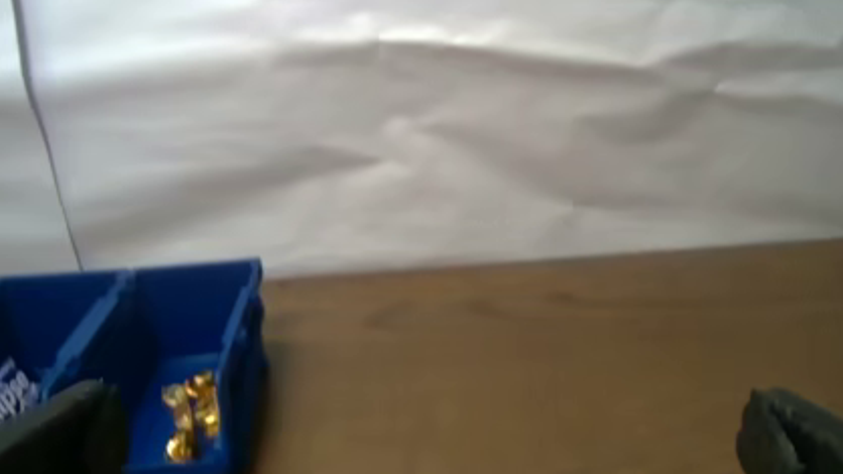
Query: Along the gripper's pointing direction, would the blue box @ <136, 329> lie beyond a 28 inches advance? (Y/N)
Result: N.
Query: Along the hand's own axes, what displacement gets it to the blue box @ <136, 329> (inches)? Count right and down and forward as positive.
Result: -8.7, 9.3, 11.3
